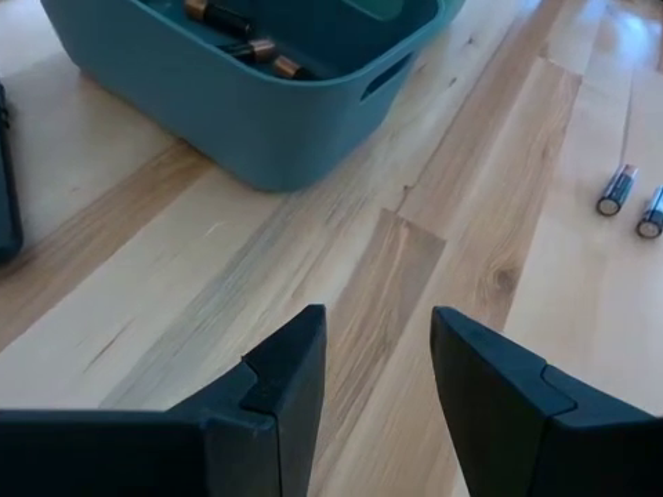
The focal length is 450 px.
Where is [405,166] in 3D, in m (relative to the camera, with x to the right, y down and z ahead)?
(0.046, -0.051, 0.275)

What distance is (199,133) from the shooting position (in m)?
0.23

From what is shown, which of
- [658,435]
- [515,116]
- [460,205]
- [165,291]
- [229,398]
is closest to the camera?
[658,435]

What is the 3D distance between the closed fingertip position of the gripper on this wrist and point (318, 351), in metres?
0.03

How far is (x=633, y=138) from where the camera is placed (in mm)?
347

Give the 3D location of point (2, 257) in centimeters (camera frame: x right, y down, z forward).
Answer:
(-13.1, 0.4, 17.8)

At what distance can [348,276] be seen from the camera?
220mm

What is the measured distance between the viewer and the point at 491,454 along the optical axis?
0.240ft

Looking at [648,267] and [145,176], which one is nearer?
[145,176]

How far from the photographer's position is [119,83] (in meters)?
0.25

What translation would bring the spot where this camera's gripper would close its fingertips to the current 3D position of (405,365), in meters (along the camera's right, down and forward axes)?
(0.021, 0.032, 0.089)

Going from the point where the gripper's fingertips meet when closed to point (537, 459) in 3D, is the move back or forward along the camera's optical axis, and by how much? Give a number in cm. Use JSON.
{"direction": "back", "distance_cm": 5.0}

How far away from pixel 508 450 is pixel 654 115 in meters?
0.42

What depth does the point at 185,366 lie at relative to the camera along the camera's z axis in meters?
0.18

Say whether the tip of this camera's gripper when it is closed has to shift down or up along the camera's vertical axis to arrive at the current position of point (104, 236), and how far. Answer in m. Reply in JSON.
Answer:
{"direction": "up", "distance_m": 0.026}

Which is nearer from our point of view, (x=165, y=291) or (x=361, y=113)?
(x=165, y=291)

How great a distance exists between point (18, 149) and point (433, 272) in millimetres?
219

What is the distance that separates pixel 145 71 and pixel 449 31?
281mm

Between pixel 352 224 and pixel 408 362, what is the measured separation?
79 mm

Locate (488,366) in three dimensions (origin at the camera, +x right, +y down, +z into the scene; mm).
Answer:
(26, 20, 73)

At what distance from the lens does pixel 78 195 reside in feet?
0.71

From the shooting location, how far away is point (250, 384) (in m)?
0.07

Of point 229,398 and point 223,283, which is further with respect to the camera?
point 223,283

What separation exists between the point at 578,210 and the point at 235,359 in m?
0.23

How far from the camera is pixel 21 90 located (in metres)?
0.25

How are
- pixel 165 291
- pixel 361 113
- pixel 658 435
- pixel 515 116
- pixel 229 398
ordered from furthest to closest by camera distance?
pixel 515 116 → pixel 361 113 → pixel 165 291 → pixel 229 398 → pixel 658 435

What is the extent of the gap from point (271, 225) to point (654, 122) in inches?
13.66
